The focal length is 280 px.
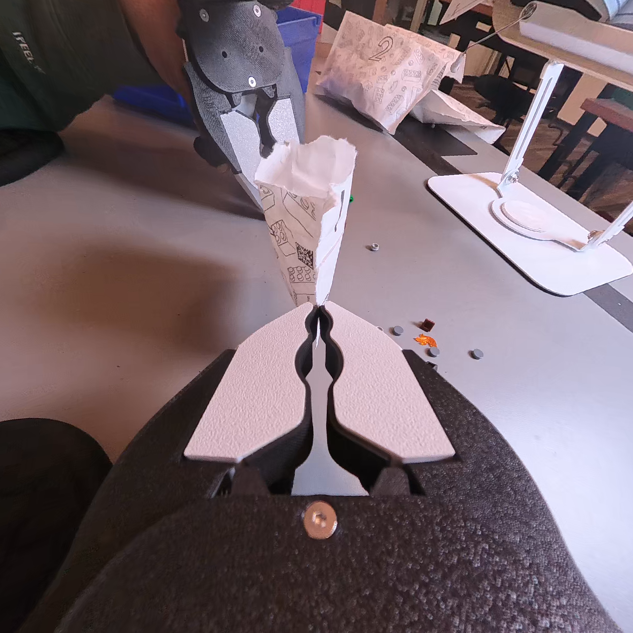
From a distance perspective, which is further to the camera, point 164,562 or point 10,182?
point 10,182

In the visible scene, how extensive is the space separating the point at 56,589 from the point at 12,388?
0.549 feet

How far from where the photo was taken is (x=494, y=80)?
198.7cm

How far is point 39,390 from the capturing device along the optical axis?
157 millimetres

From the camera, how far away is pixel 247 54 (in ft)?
0.694

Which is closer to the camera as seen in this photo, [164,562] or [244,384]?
[164,562]

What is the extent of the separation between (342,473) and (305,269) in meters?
0.112

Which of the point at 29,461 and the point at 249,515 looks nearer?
the point at 249,515

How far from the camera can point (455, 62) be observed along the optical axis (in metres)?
0.455

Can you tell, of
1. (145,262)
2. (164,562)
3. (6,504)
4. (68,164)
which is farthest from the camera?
(68,164)

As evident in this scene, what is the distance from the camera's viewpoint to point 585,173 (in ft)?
4.808

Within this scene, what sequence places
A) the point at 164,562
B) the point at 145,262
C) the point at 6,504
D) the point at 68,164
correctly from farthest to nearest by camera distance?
the point at 68,164 → the point at 145,262 → the point at 6,504 → the point at 164,562

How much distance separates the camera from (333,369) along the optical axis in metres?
0.104

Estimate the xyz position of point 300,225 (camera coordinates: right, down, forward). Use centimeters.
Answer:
(-0.6, -3.6, 11.4)

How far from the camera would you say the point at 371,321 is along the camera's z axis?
0.728 ft

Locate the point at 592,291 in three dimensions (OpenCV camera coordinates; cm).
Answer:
(28.7, -2.5, 28.8)

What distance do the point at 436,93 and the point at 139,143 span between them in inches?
18.12

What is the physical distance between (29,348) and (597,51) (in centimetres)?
45.8

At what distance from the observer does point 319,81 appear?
53.5 centimetres

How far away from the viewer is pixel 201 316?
0.202 m

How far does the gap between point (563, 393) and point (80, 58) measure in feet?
1.442

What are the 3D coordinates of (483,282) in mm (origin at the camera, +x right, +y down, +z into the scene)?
(164, -32, 273)

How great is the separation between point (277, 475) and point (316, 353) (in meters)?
0.127
